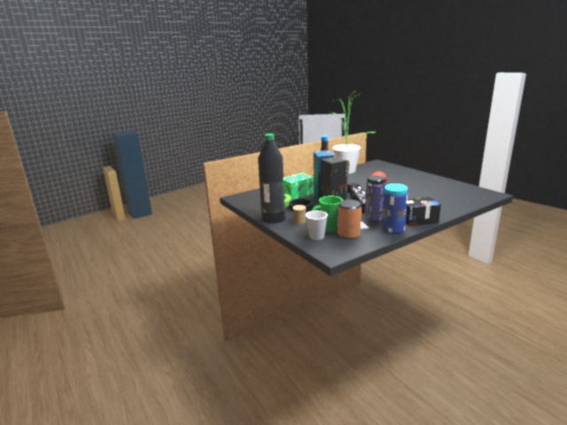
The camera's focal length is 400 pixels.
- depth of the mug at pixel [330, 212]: 1.31 m
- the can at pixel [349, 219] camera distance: 1.26 m
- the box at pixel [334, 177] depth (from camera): 1.46 m
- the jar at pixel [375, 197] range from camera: 1.37 m
